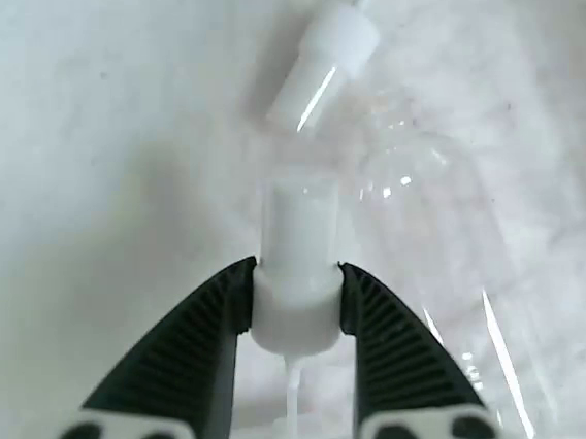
sensor-to-spot at pixel 19,211 distance (inches):
7
the spot at pixel 383,25 depth (from camera) (inches):
7
depth to the spot at pixel 415,271 (inches):
7
the spot at pixel 205,103 depth (from camera) (inches):
7
the spot at pixel 138,372 depth from viewpoint (inches):
4
estimated depth of the spot at pixel 273,93 (inches):
7
